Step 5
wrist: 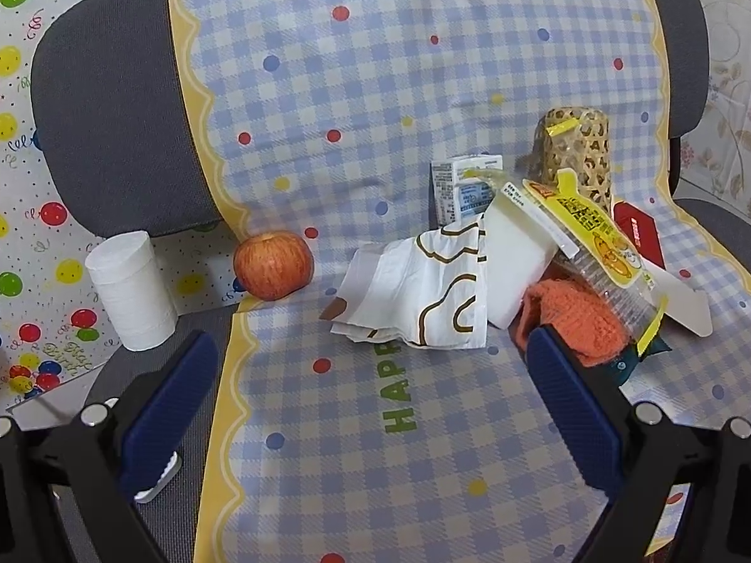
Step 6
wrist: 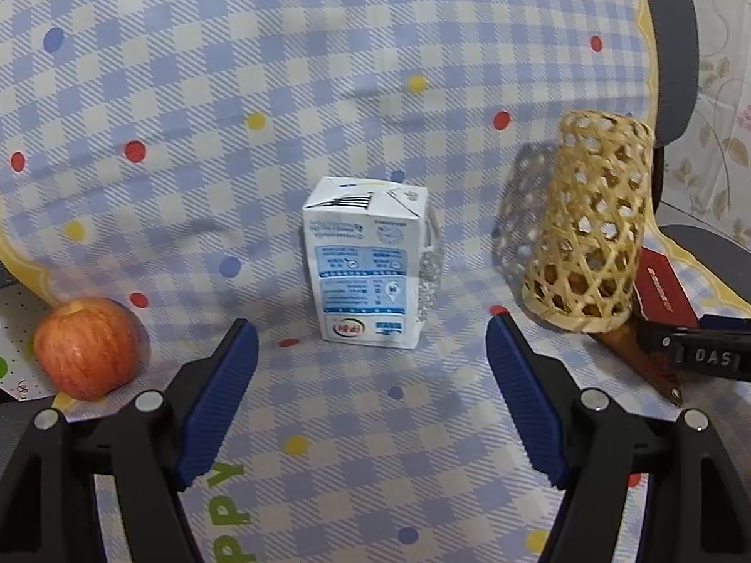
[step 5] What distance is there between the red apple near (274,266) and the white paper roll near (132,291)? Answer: About 5.7 inches apart.
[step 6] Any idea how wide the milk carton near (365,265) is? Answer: Around 3.1 inches across.
